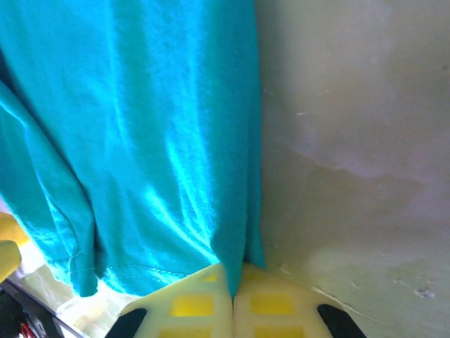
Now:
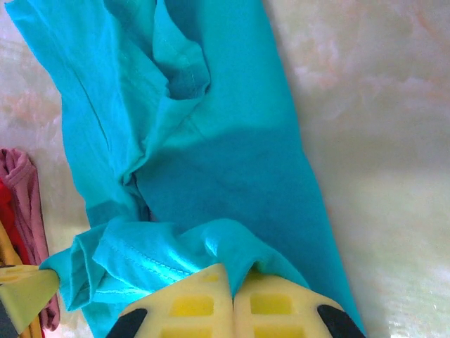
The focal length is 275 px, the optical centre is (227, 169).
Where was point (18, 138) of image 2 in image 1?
out of view
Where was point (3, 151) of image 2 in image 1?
out of view
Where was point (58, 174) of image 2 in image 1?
out of view
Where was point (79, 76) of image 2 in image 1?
out of view
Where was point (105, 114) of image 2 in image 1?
out of view
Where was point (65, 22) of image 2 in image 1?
out of view
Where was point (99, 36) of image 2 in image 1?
out of view
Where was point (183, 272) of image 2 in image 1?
moved
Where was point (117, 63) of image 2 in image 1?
out of view
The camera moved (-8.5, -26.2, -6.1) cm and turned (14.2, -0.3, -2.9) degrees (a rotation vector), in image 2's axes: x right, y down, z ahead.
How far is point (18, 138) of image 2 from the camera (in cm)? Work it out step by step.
Match in image 1: out of view, so can't triangulate
Depth ≈ 34.0 cm
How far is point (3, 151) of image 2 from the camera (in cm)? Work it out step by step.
Match in image 1: out of view, so can't triangulate
Depth ≈ 32.1 cm
